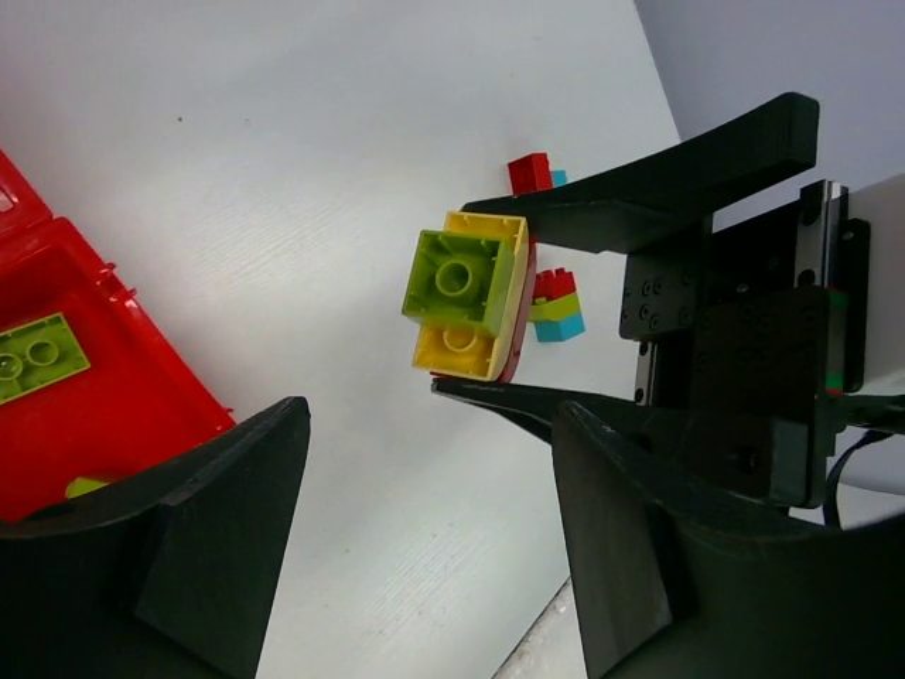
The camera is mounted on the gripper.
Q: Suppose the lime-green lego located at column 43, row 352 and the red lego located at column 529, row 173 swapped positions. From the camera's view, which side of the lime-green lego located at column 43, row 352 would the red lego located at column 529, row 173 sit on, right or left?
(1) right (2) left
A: 2
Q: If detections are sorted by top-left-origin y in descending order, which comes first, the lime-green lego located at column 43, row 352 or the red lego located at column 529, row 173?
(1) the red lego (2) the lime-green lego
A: 2
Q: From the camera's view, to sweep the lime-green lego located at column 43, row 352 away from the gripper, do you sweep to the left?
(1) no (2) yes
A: 2
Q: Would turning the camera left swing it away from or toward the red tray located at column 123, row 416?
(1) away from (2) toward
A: 2
